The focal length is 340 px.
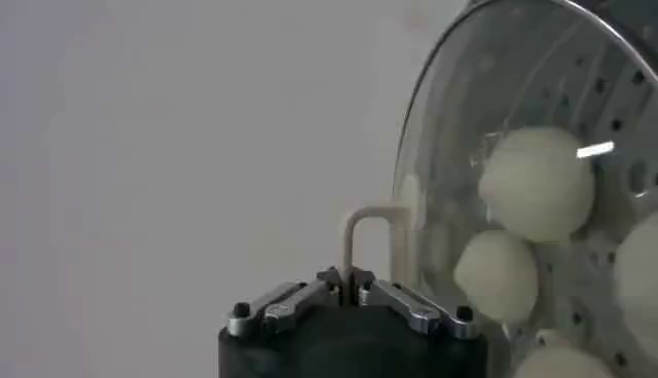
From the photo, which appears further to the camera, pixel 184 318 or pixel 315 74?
pixel 315 74

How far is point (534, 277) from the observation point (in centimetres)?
24.5

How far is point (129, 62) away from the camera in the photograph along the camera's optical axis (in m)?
0.533

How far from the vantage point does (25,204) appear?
499 mm

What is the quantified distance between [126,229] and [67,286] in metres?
0.115

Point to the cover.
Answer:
(452, 113)

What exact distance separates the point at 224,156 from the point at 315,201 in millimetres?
155

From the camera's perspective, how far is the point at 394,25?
0.565 m

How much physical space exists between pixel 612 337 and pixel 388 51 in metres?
0.483

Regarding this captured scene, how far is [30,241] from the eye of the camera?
0.494 meters

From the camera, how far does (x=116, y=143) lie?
517mm

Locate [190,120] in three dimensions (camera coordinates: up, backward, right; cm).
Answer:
(10.7, -52.4, -21.1)

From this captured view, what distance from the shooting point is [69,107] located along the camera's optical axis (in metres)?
0.520

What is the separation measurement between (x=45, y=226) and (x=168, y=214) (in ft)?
0.587

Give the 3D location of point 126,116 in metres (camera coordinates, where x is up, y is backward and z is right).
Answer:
(0.113, -0.522, -0.309)

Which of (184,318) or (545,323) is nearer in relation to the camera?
(545,323)

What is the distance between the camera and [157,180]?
1.675 ft

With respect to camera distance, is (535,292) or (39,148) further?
(39,148)
